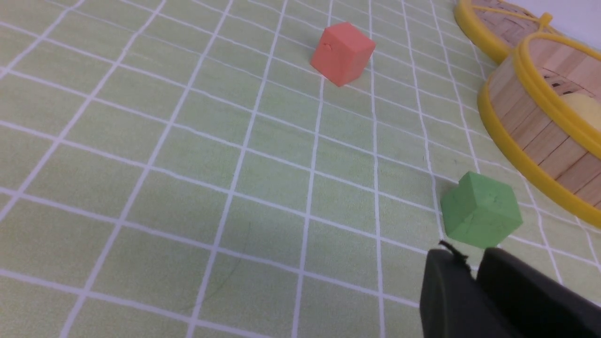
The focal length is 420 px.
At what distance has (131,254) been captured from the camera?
0.203 m

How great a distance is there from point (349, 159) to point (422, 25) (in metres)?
0.303

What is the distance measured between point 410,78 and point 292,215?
23.8 cm

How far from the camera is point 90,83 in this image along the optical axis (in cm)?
26.5

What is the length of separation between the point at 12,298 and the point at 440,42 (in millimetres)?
488

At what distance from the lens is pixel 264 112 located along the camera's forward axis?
1.008 ft

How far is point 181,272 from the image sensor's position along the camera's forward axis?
8.10 inches

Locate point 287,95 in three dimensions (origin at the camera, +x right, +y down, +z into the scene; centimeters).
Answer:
(-1.2, -6.2, 33.1)

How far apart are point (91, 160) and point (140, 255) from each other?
6.3cm

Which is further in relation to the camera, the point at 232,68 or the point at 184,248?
the point at 232,68

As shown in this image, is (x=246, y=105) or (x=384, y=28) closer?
(x=246, y=105)

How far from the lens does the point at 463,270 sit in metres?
0.102

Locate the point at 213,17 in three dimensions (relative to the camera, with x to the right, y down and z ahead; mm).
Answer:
(-77, -135, 365)

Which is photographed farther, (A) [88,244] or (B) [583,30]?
(B) [583,30]

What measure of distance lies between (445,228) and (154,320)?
0.200 metres

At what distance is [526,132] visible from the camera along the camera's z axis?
374mm

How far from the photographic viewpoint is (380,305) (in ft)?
0.770

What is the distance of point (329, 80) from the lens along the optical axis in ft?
1.202

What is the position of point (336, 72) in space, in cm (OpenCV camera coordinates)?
(2.9, -8.7, 35.9)

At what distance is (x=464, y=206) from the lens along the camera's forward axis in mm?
285

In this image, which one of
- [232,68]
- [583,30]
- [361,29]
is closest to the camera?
[232,68]

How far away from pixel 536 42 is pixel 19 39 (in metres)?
0.465

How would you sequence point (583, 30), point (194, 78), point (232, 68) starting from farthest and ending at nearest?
point (583, 30), point (232, 68), point (194, 78)
